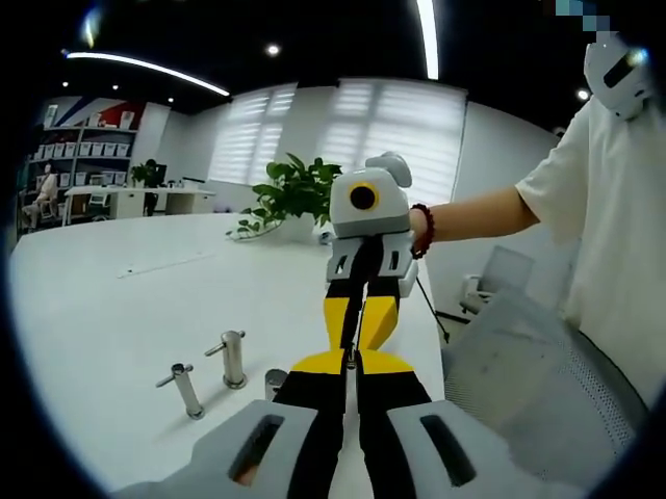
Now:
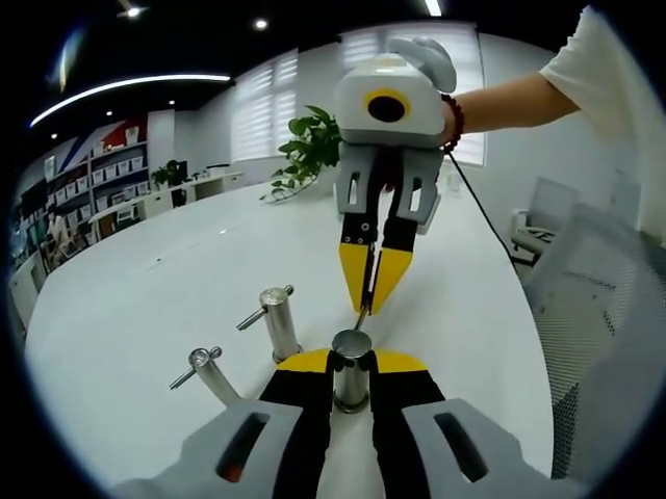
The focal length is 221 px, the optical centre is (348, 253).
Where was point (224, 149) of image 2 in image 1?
[203, 164]
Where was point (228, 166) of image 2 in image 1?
[202, 183]
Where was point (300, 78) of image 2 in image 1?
[291, 113]
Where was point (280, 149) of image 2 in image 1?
[254, 187]
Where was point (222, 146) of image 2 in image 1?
[202, 160]
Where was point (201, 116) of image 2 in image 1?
[192, 124]
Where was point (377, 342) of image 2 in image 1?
hidden
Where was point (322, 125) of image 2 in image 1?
[296, 174]
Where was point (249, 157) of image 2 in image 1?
[223, 179]
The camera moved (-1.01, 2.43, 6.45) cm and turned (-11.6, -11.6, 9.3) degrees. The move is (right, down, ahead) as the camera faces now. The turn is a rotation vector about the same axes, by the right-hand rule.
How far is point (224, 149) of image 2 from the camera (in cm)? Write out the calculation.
In image 1: (203, 164)
Lens distortion: too large to triangulate
Depth by eye ≈ 355.2 cm
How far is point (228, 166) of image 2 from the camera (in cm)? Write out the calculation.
In image 1: (202, 183)
Lens distortion: too large to triangulate
Depth by eye ≈ 329.3 cm
